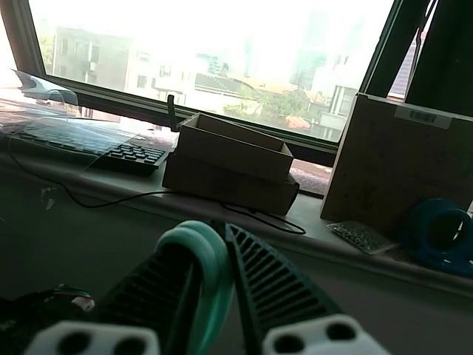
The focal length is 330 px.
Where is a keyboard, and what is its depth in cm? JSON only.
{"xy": [119, 155], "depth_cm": 54.1}
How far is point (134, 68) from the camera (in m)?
0.94
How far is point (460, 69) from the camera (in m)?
0.61
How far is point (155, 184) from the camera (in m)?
0.51
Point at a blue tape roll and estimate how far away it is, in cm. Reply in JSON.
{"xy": [440, 233], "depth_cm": 49.1}
